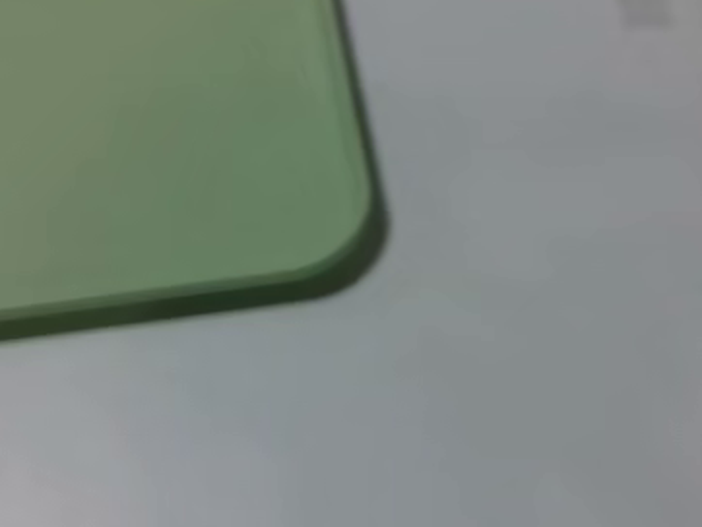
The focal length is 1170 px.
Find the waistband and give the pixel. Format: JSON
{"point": null}

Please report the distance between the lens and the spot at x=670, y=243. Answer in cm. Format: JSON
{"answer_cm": 40.7}

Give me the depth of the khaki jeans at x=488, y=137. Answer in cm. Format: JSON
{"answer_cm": null}

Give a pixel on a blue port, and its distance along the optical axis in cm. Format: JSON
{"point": null, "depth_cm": null}

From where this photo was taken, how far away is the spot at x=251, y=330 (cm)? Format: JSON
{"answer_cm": 39.1}

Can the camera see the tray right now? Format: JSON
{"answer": true}

